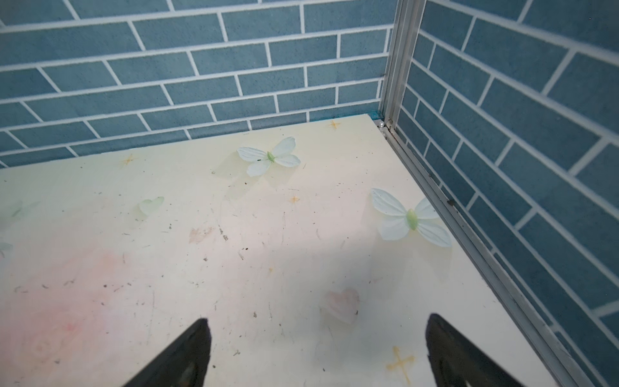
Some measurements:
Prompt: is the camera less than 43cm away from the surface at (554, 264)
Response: Yes

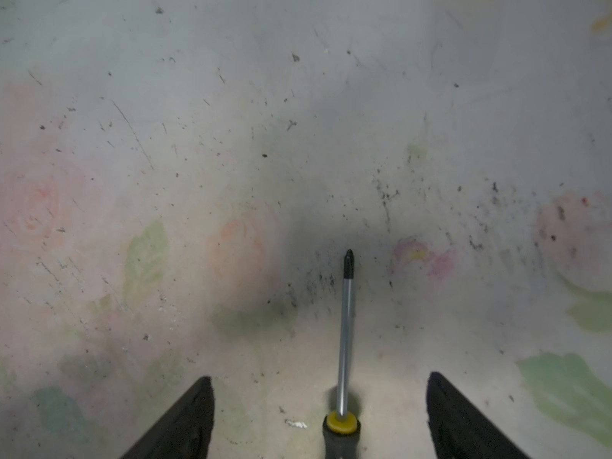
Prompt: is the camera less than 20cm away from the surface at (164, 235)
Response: Yes

